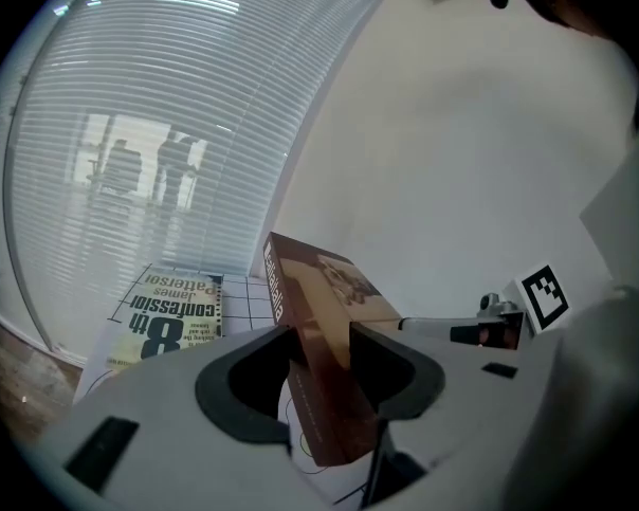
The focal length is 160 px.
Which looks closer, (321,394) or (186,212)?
(321,394)

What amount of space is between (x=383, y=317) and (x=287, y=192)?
0.386 meters

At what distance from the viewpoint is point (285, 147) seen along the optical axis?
383mm

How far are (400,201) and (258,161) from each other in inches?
16.17

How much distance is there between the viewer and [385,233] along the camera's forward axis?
44.9cm

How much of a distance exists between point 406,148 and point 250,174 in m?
0.476

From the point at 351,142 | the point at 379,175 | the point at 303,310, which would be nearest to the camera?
the point at 303,310

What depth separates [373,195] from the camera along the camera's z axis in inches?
19.47

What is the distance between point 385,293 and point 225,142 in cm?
58.3

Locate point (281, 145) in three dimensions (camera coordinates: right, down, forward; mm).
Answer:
(-102, -303, 377)

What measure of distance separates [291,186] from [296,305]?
0.379m

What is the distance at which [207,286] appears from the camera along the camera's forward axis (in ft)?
0.980

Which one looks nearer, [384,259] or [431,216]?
[431,216]

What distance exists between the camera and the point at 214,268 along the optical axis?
0.432 metres

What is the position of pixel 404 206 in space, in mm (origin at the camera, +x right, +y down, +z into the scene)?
(239, -135, 406)

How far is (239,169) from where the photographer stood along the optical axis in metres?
0.359

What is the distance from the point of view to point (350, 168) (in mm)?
465

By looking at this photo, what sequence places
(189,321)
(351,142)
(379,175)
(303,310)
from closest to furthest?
(303,310), (189,321), (351,142), (379,175)

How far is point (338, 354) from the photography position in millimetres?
96

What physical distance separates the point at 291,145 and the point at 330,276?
0.390m

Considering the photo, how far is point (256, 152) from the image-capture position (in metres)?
0.358

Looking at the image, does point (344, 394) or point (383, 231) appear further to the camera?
point (383, 231)

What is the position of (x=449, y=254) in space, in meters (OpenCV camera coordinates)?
(0.292, 0.000, 0.305)
